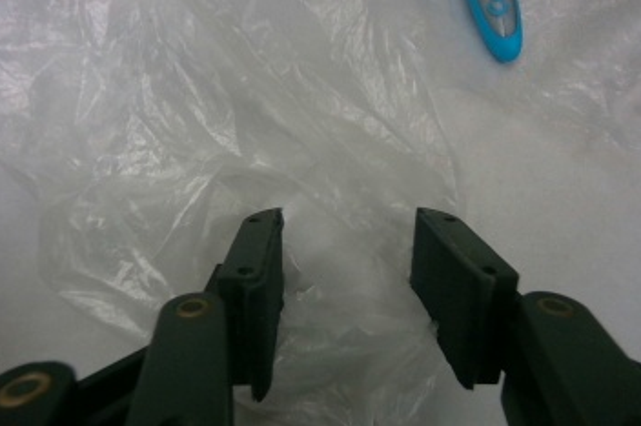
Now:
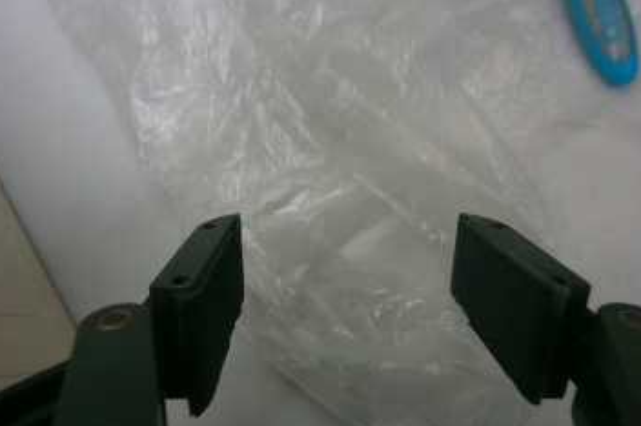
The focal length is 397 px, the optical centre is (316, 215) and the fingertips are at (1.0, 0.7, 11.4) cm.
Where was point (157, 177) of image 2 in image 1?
[5, 154]
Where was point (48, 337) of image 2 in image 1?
out of view
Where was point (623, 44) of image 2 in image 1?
[509, 20]
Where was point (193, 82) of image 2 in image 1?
[59, 40]
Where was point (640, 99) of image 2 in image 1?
[523, 76]
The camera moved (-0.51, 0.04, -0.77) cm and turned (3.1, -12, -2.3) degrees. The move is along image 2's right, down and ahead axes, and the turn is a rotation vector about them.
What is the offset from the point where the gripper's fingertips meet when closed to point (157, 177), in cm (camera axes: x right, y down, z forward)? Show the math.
Same point in image 1: (5, 154)
Lens distortion: too large to triangulate
Depth ≈ 14.6 cm
Right of the camera = (x − centre x) × depth / focal length = (157 − 316) × 14.6 / 397 = -5.8 cm
Down from the camera = (y − centre y) × depth / focal length = (177 − 215) × 14.6 / 397 = -1.4 cm
From the fingertips = (right, down, depth) − fingertips = (-5.8, -1.4, 14.6) − (1.0, 0.7, 11.4) = (-6.8, -2.1, 3.2) cm
Between the fingers? no
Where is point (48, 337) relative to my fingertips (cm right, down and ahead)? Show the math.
Same point in image 1: out of view, so can't triangulate
Depth ≈ 11.4 cm
Right of the camera = (x − centre x) × depth / focal length = (48 − 316) × 11.4 / 397 = -7.7 cm
Down from the camera = (y − centre y) × depth / focal length = (337 − 215) × 11.4 / 397 = 3.5 cm
From the fingertips = (right, down, depth) − fingertips = (-7.7, 3.5, 11.4) − (1.0, 0.7, 11.4) = (-8.7, 2.8, 0.0) cm
Between the fingers? no
